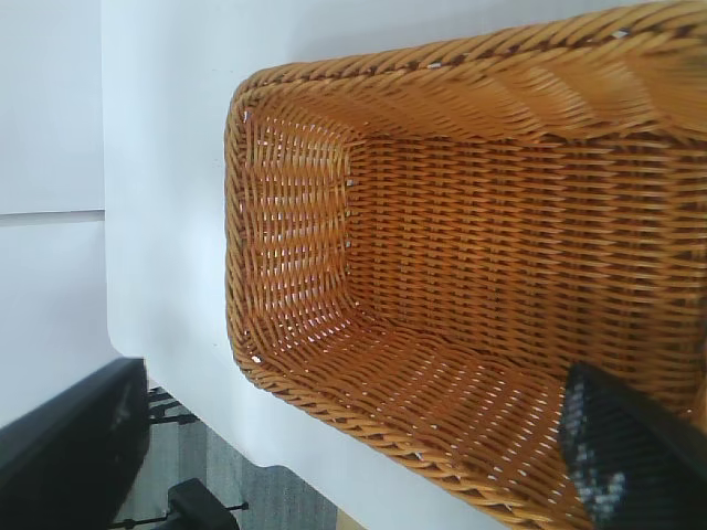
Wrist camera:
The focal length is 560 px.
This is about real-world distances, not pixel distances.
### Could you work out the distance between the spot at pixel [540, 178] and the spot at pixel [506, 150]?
0.025 m

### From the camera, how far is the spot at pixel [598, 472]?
0.107 m

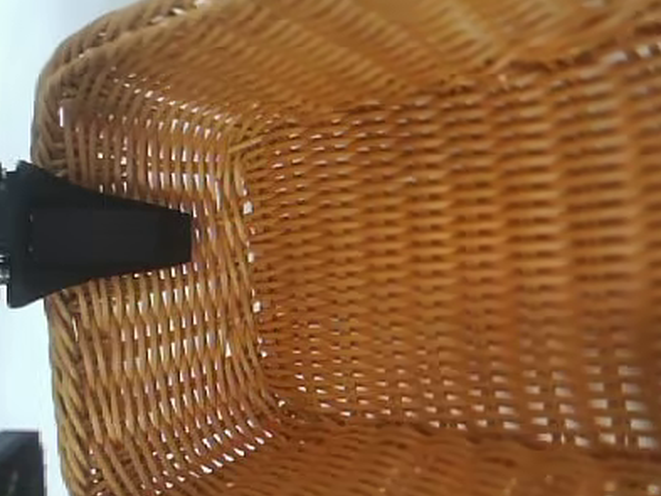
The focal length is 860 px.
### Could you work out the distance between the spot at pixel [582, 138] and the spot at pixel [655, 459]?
0.107 m

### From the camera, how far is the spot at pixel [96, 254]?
0.313 m

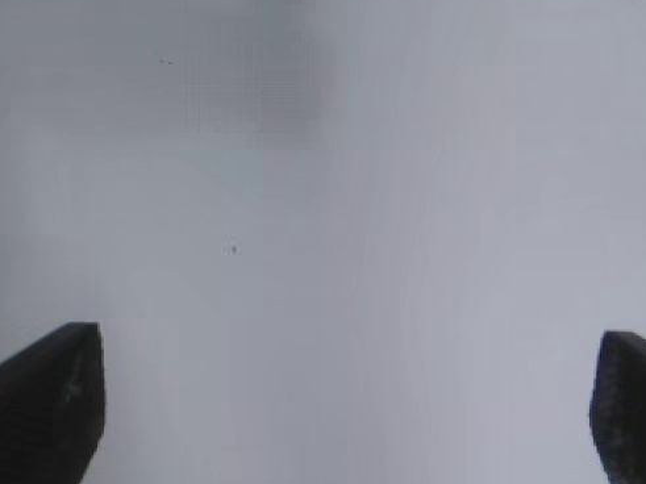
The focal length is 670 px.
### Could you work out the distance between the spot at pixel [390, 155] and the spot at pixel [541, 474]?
0.158 m

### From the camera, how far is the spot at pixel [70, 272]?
0.310 m

